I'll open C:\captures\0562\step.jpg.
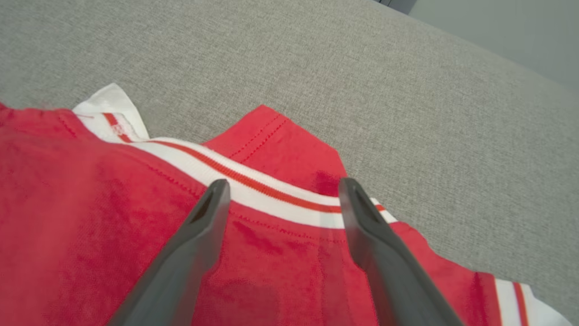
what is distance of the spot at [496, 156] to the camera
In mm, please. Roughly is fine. 194
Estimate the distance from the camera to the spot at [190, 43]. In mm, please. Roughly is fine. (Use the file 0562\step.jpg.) 181
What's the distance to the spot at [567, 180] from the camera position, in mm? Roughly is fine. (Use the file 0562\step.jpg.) 201
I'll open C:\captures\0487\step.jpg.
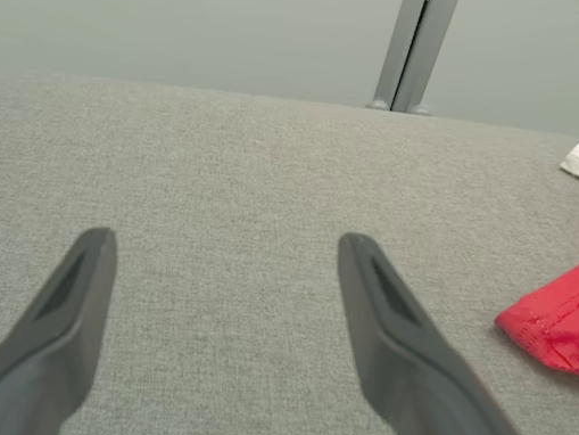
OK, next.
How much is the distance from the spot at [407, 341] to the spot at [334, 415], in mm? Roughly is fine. 148
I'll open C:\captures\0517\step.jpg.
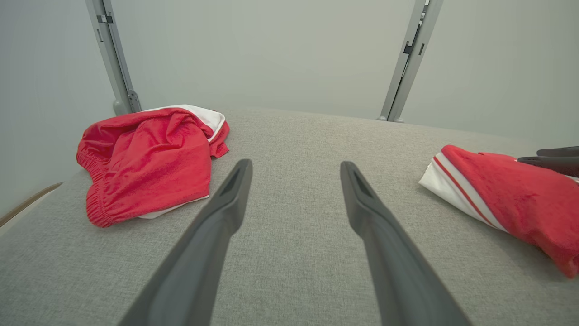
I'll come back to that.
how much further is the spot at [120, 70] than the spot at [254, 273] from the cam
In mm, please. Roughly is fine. 609
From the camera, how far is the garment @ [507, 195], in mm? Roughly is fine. 211
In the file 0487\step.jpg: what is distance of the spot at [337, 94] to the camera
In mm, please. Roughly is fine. 860
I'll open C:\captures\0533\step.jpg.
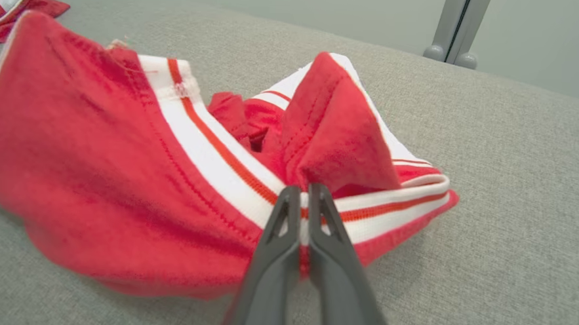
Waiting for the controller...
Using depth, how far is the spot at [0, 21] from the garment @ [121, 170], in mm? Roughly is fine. 403
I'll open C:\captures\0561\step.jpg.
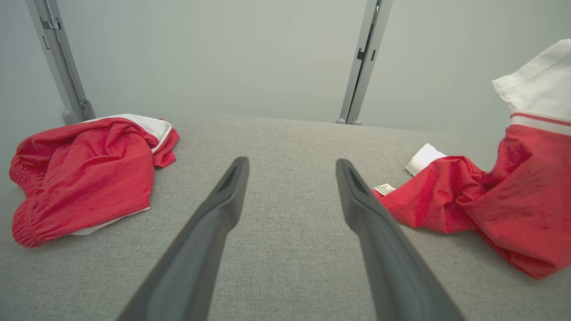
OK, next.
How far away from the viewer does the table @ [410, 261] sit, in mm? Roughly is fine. 58
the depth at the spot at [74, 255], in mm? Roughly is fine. 187
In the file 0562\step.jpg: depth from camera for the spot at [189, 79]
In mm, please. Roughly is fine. 168
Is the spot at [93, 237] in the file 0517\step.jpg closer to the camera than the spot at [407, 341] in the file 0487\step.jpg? no
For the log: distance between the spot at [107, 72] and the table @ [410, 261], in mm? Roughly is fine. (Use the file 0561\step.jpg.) 995
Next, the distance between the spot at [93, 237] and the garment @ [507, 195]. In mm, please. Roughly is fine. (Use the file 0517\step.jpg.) 408
